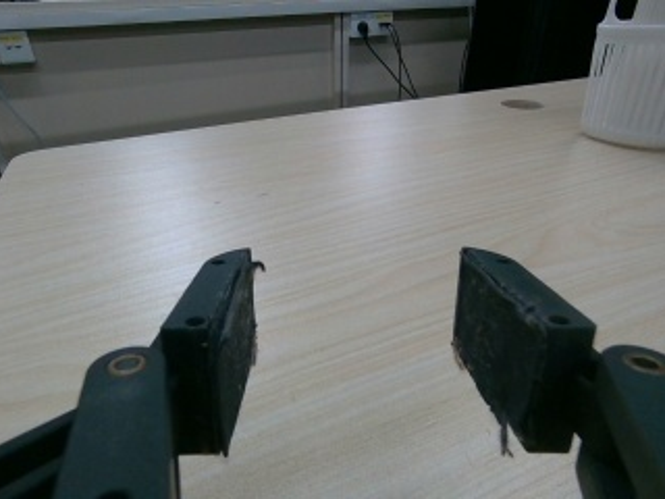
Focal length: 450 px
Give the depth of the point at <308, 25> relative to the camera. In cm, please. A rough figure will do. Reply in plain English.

Approximately 155 cm.

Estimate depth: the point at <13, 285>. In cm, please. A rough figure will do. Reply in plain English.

The point at <13, 285> sits about 23 cm away.

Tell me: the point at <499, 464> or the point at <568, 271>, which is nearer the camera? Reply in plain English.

Looks like the point at <499, 464>.

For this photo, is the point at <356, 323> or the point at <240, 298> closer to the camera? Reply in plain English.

The point at <240, 298> is nearer.

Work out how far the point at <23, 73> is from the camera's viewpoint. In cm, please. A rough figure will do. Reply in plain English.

The depth is 126 cm.

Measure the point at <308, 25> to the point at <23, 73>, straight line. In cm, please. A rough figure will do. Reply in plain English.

roughly 89 cm

